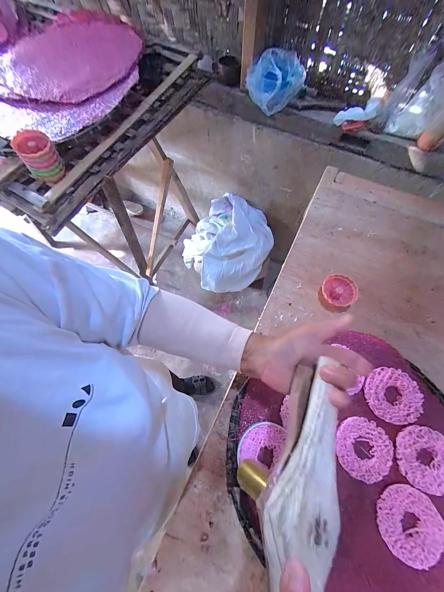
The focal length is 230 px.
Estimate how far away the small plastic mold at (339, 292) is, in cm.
41.8
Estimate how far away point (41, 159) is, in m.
0.41
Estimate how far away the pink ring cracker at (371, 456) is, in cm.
32.9
